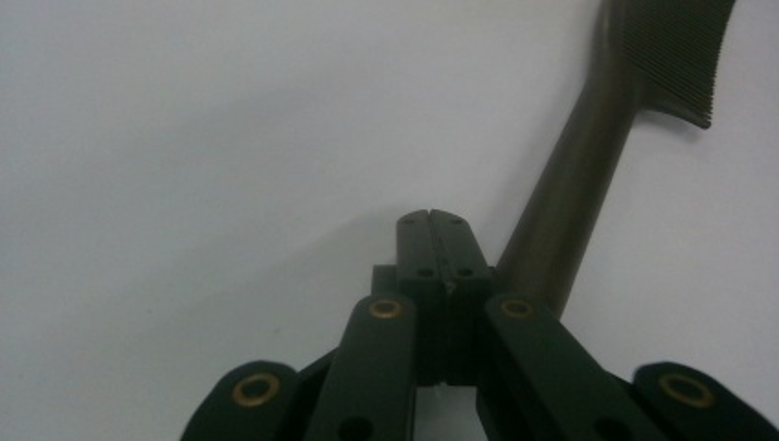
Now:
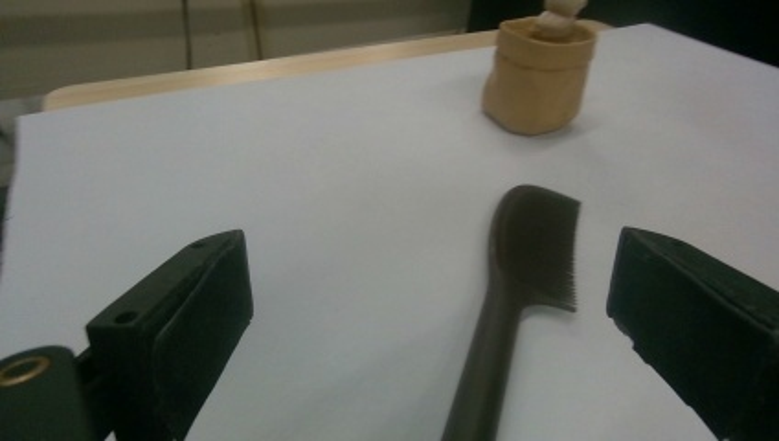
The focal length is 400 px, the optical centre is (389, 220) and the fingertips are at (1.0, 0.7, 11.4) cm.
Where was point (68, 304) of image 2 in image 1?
out of view
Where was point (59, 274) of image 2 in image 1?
out of view
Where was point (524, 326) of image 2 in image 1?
[633, 138]
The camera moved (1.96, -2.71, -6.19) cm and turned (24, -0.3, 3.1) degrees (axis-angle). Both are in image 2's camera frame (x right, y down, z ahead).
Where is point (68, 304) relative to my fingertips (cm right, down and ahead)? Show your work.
In image 1: out of view, so can't triangulate
Depth ~ 19.2 cm
Right of the camera ~ -15.6 cm
Down from the camera ~ 4.1 cm
Offset = (right, down, depth) - fingertips = (-15.6, 4.1, 19.2) - (1.0, 0.7, 11.4) = (-16.6, 3.4, 7.8) cm
Would the fingertips close on that exact spot? no
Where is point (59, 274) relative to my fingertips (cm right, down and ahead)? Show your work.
In image 1: out of view, so can't triangulate
Depth ~ 20.3 cm
Right of the camera ~ -17.0 cm
Down from the camera ~ 2.8 cm
Offset = (right, down, depth) - fingertips = (-17.0, 2.8, 20.3) - (1.0, 0.7, 11.4) = (-18.0, 2.1, 8.9) cm
Would the fingertips close on that exact spot? no
